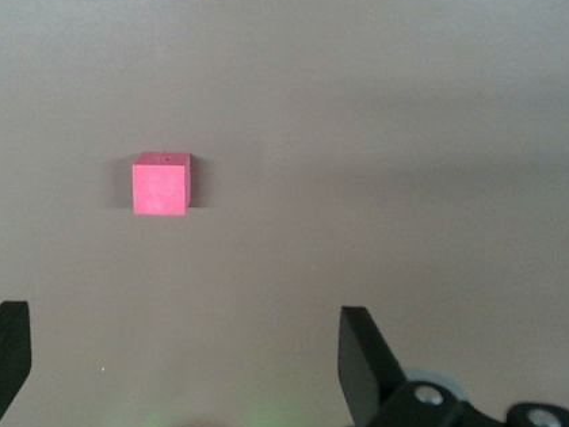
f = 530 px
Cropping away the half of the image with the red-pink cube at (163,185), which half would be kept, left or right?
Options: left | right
right
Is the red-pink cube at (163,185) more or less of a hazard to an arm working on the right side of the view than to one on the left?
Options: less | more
less
